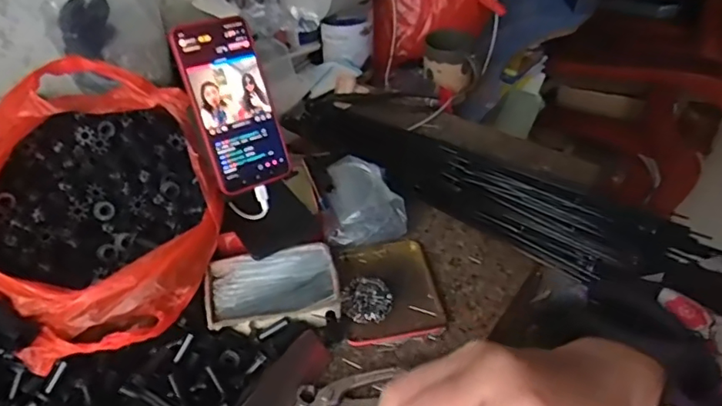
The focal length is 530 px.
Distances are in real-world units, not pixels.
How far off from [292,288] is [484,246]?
0.733 ft

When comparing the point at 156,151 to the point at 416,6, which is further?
the point at 416,6

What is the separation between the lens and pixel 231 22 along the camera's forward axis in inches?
20.16

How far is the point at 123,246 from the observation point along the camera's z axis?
0.51 meters

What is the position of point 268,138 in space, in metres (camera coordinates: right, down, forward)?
(-0.094, -0.065, 0.541)

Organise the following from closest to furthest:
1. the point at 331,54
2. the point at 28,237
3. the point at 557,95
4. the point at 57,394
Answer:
1. the point at 57,394
2. the point at 28,237
3. the point at 331,54
4. the point at 557,95

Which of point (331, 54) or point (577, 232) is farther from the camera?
point (331, 54)

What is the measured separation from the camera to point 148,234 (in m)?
0.51

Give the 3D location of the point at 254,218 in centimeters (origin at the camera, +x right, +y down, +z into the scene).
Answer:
(-11.1, 1.6, 55.5)

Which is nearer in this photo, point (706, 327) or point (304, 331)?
point (706, 327)

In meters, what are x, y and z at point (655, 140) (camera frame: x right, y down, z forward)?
(0.779, -0.166, 1.416)

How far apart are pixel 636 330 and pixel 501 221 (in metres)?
0.34

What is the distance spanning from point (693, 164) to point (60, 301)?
1522 mm

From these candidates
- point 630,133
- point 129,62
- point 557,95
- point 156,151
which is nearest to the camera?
point 156,151

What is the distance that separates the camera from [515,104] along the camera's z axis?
1.09 m

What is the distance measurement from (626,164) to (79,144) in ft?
4.50

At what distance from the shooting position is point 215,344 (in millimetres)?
484

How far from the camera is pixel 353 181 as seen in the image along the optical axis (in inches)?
24.66

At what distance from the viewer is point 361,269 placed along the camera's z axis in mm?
589

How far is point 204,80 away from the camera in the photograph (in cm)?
50.4

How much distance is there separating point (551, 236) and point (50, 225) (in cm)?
50.6

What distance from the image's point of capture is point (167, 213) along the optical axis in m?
0.52

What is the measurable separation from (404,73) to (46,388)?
0.77 metres
